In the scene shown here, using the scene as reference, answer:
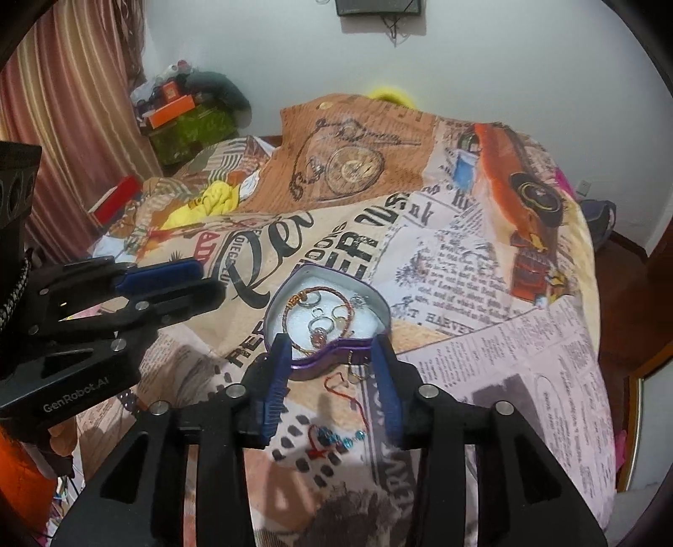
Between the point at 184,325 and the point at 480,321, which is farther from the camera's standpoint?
the point at 184,325

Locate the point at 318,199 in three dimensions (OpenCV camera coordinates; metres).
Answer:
(-0.019, -0.161, 0.516)

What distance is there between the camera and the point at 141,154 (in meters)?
1.286

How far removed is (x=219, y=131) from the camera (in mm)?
1382

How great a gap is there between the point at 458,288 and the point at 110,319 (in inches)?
10.76

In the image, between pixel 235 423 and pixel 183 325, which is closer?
pixel 235 423

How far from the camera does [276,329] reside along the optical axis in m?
0.200

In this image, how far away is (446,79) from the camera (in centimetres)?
88.7

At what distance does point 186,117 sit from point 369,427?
1639mm

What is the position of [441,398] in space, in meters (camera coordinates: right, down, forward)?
(0.037, 0.039, 0.072)

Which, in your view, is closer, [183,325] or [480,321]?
[480,321]

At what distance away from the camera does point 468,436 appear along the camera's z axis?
0.201ft

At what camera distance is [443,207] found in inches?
13.67

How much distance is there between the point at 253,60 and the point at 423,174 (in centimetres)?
144.2

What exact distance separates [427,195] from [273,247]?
0.239 meters

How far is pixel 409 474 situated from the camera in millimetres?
134

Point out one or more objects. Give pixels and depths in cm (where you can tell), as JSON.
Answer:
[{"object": "red-gold bracelet", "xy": [348, 302]}, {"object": "pink stone", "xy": [318, 335], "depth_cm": 19.7}, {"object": "purple heart-shaped tin", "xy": [378, 314], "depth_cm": 20.6}, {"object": "red cord", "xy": [341, 394]}]

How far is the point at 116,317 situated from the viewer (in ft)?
0.271
